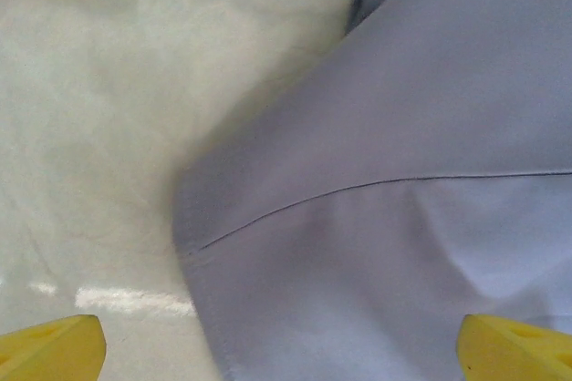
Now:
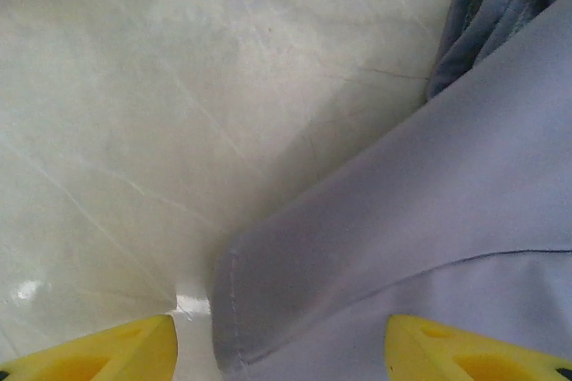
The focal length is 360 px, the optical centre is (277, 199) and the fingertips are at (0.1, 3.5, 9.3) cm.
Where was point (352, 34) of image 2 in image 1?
[279, 20]
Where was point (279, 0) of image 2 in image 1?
out of view
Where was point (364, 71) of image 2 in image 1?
[289, 47]
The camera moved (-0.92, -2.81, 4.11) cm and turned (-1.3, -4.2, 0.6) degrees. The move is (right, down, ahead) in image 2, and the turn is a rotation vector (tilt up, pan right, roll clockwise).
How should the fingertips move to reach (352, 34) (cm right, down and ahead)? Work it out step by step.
Same point in image 1: (279, 20)
Lens distortion: small
Corrected for the turn = (279, 20) rotated by (1.3, 4.2, -0.6) degrees = (304, 9)
Shift in x = 304 - 352 = -48 px
Pixels from centre = 304 - 277 = 27 px
Depth = (focal length * move right - pixels from centre * move ahead) / shift = (360 * (-0.92) - 27 * 4.11) / (-48) = (-331.2 - 110.97) / (-48) = -442.17 / (-48) = 9.2 cm
Right of the camera = (x - centre x) * depth / focal length = (352 - 277) * 9.2 / 360 = 1.9 cm
Down from the camera = (y - centre y) * depth / focal length = (34 - 199) * 9.2 / 360 = -4.2 cm
From the fingertips = (right, down, depth) - fingertips = (1.9, -4.2, 9.2) - (0.1, 3.5, 9.3) = (1.8, -7.7, -0.1) cm
Between the fingers? no
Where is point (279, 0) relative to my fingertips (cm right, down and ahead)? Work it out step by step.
Same point in image 1: out of view, so can't triangulate
Depth by eye: about 8.4 cm
Right of the camera = (x - centre x) * depth / focal length = (279 - 277) * 8.4 / 360 = 0.0 cm
Down from the camera = (y - centre y) * depth / focal length = (0 - 199) * 8.4 / 360 = -4.6 cm
From the fingertips = (right, down, depth) - fingertips = (0.0, -4.6, 8.4) - (0.1, 3.5, 9.3) = (-0.1, -8.1, -0.9) cm
Between the fingers? no
